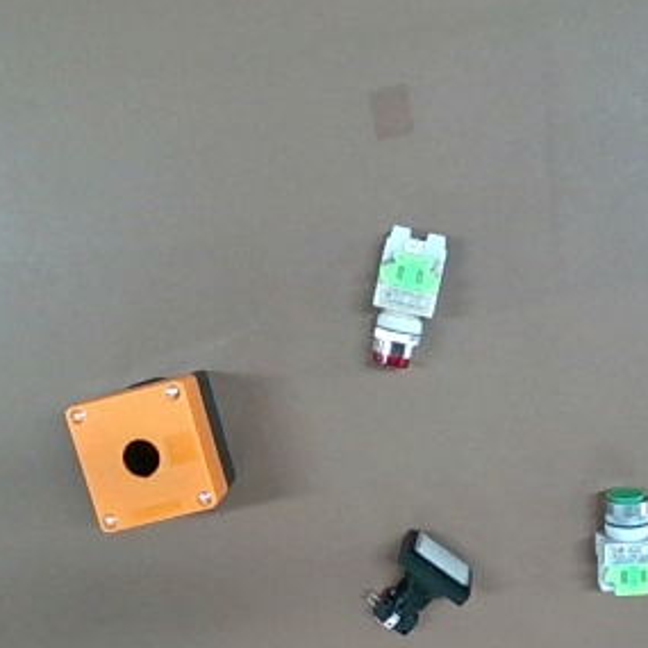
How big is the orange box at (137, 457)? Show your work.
Physical size ≈ 8.0 cm
Edge pixels: (85, 472), (221, 434)
Size in the image = √((221 − 85)² + (472 − 434)²) = 141 px
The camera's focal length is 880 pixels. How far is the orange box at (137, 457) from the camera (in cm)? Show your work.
Distance from the camera = focal length × physical size / size in the image = 880 × 8.0 / 141 = 49.9 cm
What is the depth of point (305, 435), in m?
0.567
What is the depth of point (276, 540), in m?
0.579
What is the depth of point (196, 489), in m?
0.508
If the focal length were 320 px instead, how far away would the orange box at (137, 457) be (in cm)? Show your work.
Distance from the camera = focal length × physical size / size in the image = 320 × 8.0 / 141 = 18.2 cm
